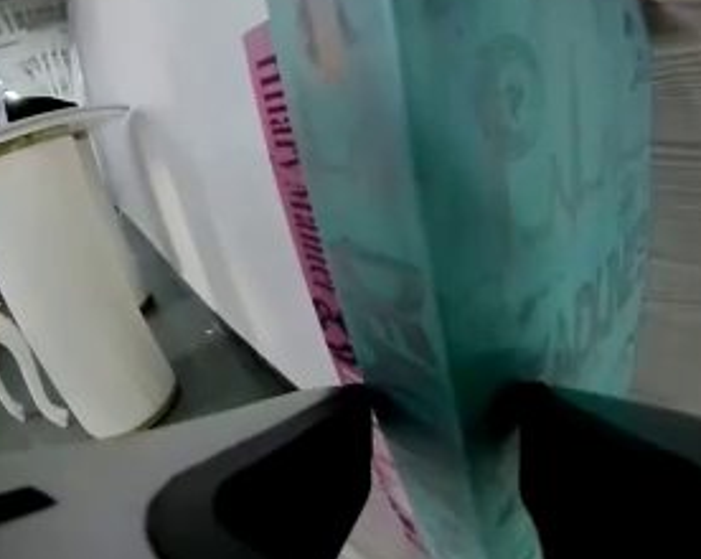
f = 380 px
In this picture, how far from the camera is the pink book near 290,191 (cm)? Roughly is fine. Approximately 10 centimetres.
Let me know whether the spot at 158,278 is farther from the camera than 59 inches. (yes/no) Yes.
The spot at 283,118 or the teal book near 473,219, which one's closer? The teal book near 473,219.
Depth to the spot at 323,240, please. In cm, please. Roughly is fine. Approximately 8 centimetres.
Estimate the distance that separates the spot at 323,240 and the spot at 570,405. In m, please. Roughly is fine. Approximately 0.06 metres.
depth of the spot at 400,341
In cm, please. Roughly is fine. Approximately 8 centimetres.
